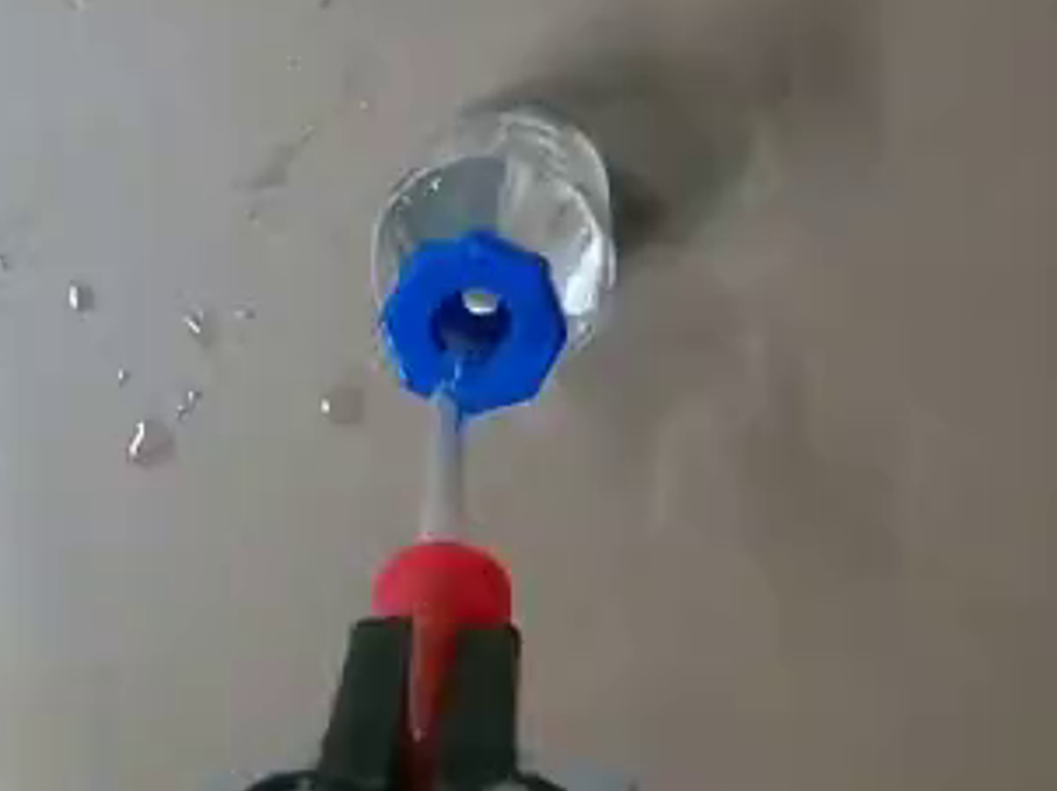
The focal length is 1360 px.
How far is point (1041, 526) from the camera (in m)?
0.386
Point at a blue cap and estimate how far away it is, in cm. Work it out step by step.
Location: (498, 351)
Edges: (397, 284), (554, 362)
Size in pixels = √((554 - 397)² + (362 - 284)²) = 175 px
Real size ≈ 3.4 cm
Depth = focal length × real size / size in pixels = 1360 × 3.4 / 175 = 26.4 cm
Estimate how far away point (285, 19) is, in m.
0.358
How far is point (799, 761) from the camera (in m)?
0.407
